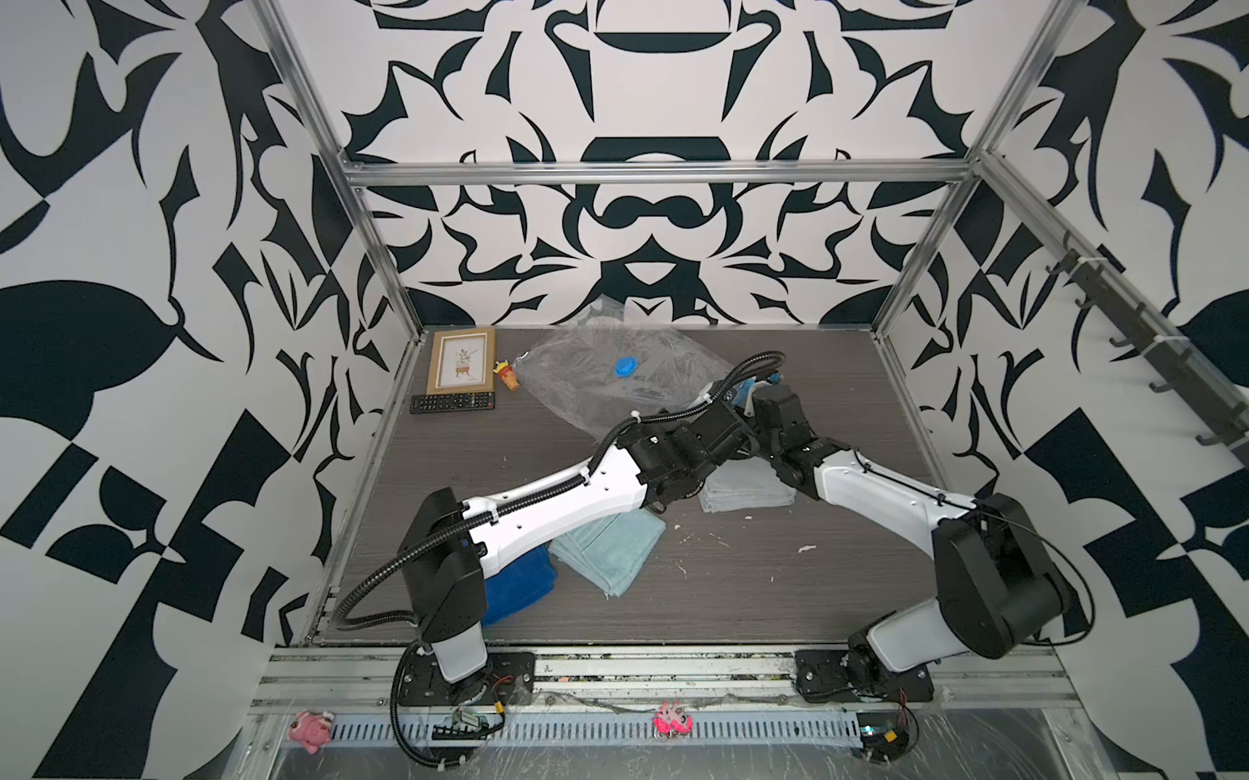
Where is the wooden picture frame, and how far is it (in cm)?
(462, 360), 114.5 cm
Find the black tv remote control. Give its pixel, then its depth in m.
(418, 403), 1.051 m
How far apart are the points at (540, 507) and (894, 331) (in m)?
1.111
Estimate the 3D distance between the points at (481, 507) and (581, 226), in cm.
74.9
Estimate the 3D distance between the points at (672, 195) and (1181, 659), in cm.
100.8
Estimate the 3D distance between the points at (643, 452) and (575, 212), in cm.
66.9
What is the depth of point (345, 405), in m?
0.994
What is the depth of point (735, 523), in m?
0.919
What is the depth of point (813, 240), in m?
1.086
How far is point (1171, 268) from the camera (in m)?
0.612
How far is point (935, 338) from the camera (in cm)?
107.5
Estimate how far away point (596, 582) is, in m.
0.835
